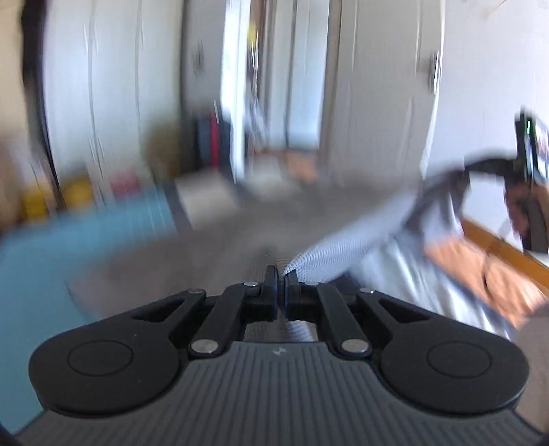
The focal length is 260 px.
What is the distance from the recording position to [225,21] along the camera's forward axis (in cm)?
110.5

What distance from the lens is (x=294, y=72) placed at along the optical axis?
2627 millimetres

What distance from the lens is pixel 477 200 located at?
1170 millimetres

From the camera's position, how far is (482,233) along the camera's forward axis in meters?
1.155

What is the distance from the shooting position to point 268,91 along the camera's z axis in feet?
8.605

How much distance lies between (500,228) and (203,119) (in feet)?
5.659

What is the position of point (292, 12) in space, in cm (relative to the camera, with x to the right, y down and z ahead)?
(14.3, -232.5, 227.0)

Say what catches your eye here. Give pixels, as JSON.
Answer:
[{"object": "grey garment", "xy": [349, 236]}]

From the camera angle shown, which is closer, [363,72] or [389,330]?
[389,330]

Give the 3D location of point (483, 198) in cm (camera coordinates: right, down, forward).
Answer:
(117.8, -9.6, 113.0)

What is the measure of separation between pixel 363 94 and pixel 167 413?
188.8 centimetres

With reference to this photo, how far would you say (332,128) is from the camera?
191.6 centimetres

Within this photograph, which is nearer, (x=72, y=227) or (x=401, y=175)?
(x=72, y=227)

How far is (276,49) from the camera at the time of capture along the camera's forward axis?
2.408 m

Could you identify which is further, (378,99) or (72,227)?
(378,99)

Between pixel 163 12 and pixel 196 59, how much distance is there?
557 millimetres

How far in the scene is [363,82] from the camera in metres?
1.562

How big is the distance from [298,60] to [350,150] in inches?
60.44
